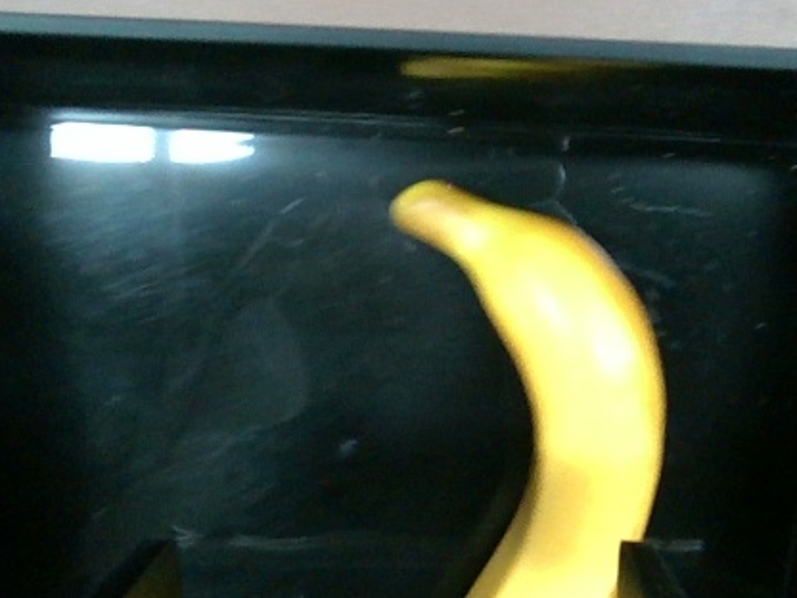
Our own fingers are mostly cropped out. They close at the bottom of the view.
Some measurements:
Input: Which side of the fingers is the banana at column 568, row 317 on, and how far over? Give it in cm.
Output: Right by 4 cm.
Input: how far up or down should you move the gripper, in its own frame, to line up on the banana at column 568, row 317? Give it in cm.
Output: Up by 5 cm.
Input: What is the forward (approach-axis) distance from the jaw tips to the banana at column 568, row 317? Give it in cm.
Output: 4 cm.
